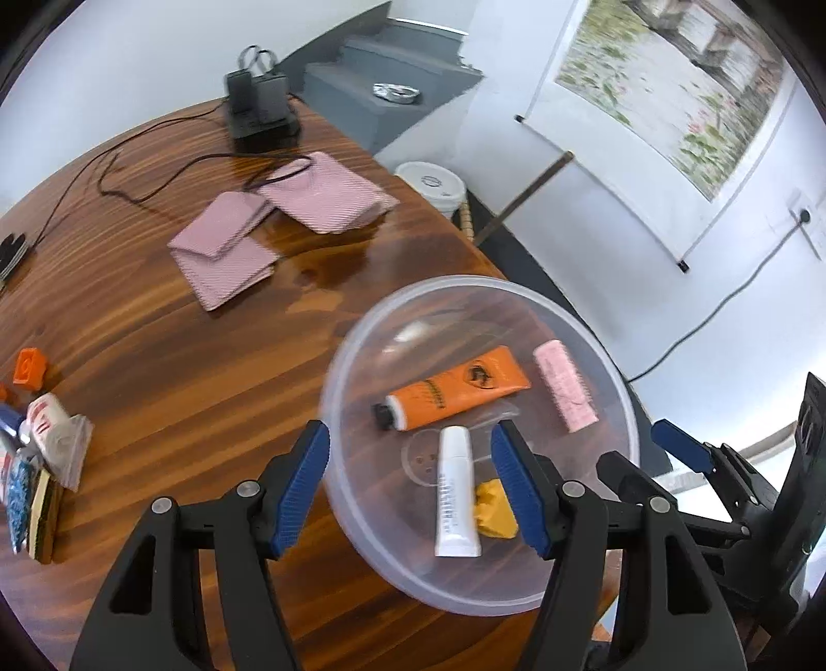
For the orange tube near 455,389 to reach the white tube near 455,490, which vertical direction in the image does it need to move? Down.
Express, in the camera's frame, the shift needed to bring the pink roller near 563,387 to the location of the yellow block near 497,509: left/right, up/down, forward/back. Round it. Left 7cm; down 6cm; back 6cm.
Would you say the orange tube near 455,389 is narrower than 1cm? No.
